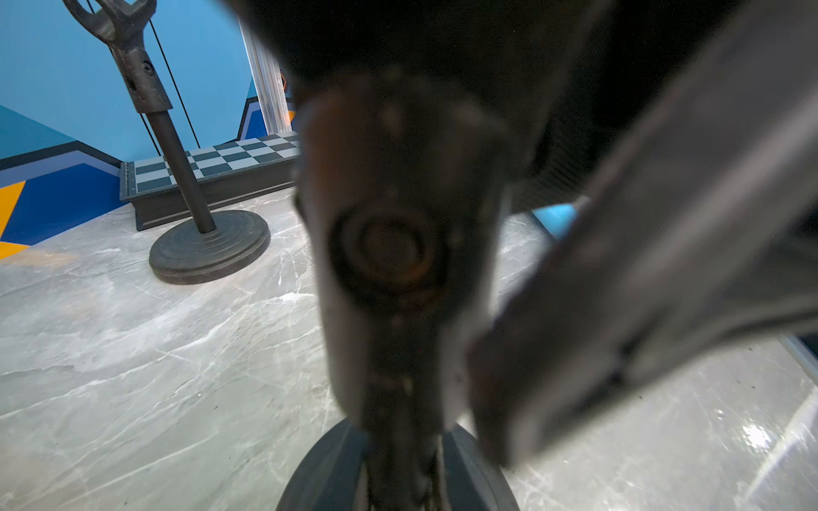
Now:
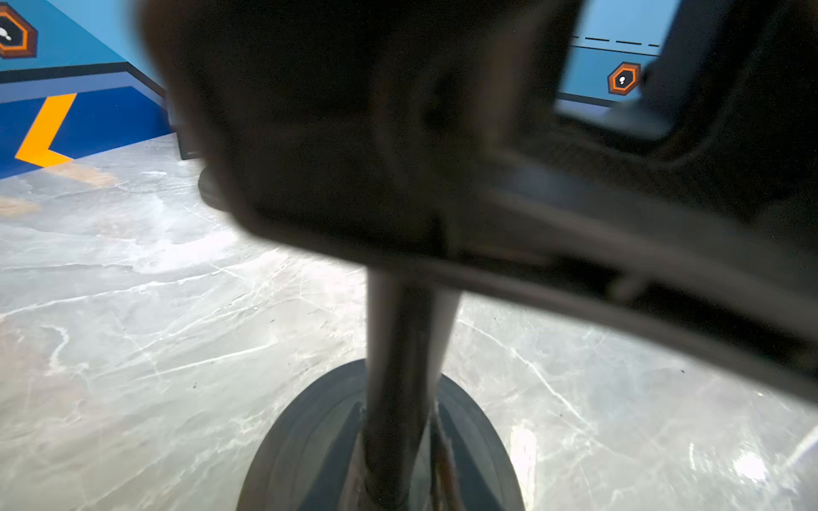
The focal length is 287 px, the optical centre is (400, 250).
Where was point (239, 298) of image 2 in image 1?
[183, 385]
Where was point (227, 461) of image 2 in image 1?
out of view
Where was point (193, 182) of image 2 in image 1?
[146, 256]
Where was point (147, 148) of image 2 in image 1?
[103, 224]
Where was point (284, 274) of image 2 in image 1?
[232, 349]
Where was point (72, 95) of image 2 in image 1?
[21, 183]
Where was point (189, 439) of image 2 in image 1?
out of view
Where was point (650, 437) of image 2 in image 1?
[608, 484]
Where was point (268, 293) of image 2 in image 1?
[214, 375]
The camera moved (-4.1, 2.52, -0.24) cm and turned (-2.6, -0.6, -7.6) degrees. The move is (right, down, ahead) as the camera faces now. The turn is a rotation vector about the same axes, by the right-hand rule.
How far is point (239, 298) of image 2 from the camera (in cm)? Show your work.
Same point in image 1: (183, 385)
Lens distortion: small
With the camera's turn undone = (183, 385) rotated by (2.6, 0.6, 7.6) degrees = (177, 340)
Shift in x = 177 - 239 = -62 px
Pixels from centre = 177 - 400 = -223 px
Depth = (focal length × move right - pixels from centre × move ahead) / shift = (287 × (-4.1) - (-223) × (-0.24)) / (-62) = (-1176.7 - 53.52) / (-62) = -1230.22 / (-62) = 19.8 cm
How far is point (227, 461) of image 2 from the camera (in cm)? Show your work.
Same point in image 1: out of view, so can't triangulate
Estimated depth ≈ 12.8 cm
